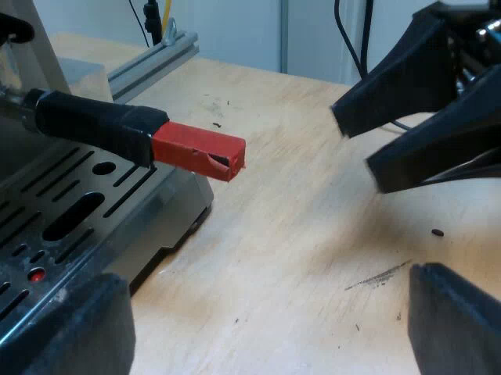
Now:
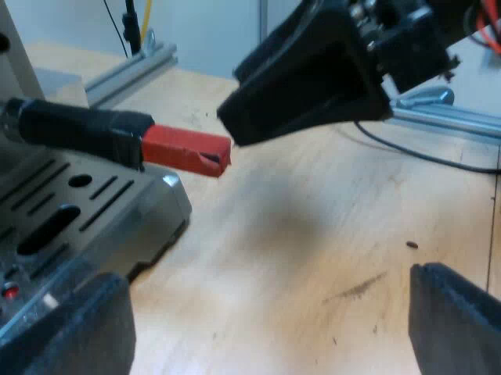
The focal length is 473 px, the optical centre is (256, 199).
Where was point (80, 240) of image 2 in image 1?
[104, 226]
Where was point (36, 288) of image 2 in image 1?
[62, 273]
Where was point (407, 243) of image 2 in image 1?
[432, 231]
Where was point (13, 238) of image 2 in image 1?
[39, 224]
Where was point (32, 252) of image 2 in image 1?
[57, 238]
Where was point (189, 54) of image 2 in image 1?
[210, 43]
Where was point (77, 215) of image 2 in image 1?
[102, 202]
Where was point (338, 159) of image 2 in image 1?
[361, 146]
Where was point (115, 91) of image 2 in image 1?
[137, 80]
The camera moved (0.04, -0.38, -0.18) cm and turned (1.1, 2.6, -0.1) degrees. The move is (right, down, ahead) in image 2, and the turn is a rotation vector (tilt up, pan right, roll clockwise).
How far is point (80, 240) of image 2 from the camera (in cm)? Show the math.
Match in image 1: (104, 226)
Lens distortion: small
Corrected for the turn = (104, 226) rotated by (-1.1, -2.6, 0.1) degrees = (80, 235)
Disparity in y = 235 - 240 = -5 px, too small to triangulate
Depth: about 33.7 cm
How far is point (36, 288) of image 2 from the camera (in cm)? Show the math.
Match in image 1: (62, 273)
Lens distortion: small
Corrected for the turn = (62, 273) rotated by (-1.1, -2.6, 0.1) degrees = (36, 284)
Disparity in y = 284 - 288 = -4 px, too small to triangulate
Depth: about 30.0 cm
